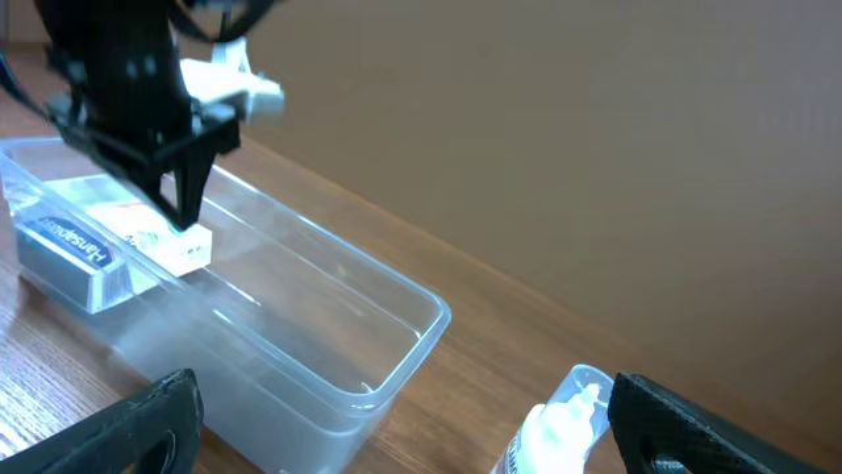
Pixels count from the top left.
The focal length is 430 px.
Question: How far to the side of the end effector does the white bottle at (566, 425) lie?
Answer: right by 7.7 cm

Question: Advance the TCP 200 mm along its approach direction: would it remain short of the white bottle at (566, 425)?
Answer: nope

